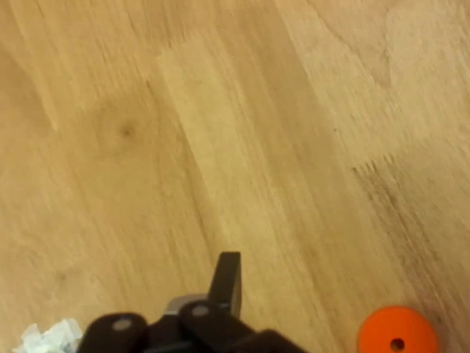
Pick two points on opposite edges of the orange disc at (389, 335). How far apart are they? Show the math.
Real span ≈ 3.7 cm
Opposite edges: (358, 335), (436, 335)
Apparent span = 436 − 358 = 78 px
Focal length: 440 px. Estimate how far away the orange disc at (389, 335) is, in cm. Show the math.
Depth = focal length × real span ÷ apparent span = 440 × 3.7 ÷ 78 = 20.9 cm
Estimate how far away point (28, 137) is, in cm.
27.1
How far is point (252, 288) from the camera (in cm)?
23.7
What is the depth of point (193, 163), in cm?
25.0
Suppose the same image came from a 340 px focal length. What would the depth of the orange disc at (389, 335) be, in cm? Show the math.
Depth = focal length × real span ÷ apparent span = 340 × 3.7 ÷ 78 = 16.1 cm
